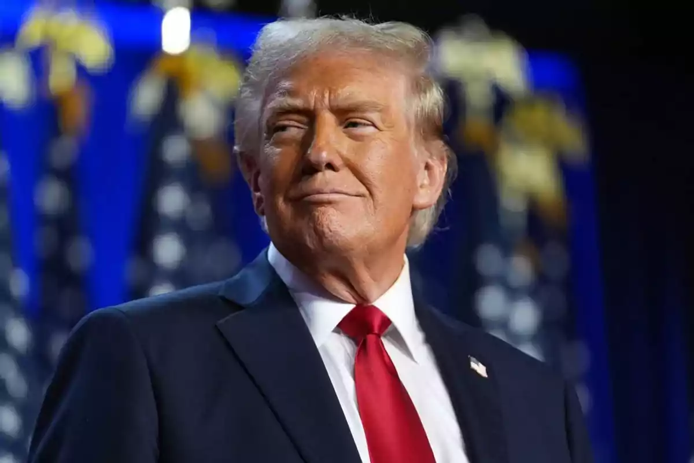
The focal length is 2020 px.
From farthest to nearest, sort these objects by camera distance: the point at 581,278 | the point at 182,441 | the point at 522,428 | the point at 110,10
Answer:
the point at 581,278, the point at 110,10, the point at 522,428, the point at 182,441

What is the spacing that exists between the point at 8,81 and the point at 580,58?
2.69 metres

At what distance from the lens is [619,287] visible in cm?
789

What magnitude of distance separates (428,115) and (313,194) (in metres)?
0.53

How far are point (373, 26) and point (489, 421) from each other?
72cm

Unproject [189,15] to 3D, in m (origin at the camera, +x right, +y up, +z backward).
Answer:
(-0.54, 0.74, -6.89)

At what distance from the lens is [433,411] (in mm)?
3201

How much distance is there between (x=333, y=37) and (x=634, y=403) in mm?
4748

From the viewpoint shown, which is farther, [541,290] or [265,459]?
[541,290]

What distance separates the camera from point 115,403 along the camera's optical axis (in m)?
2.68

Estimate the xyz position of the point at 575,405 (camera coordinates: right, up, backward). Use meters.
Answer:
(0.41, -0.31, -3.63)

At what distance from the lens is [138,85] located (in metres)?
6.72

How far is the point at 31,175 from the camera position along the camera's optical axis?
6.31 metres

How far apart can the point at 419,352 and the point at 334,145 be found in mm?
434

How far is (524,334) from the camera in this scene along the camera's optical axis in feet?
25.2

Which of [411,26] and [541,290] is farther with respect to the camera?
[541,290]

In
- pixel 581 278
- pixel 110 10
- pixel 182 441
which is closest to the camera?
pixel 182 441

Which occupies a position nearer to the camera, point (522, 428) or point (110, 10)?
point (522, 428)

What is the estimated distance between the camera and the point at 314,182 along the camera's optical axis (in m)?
3.10

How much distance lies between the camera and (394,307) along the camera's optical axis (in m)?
3.32

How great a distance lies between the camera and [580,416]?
12.0 ft

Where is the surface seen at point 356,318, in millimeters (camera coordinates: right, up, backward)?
(15, -137, -3195)

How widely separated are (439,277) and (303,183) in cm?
433
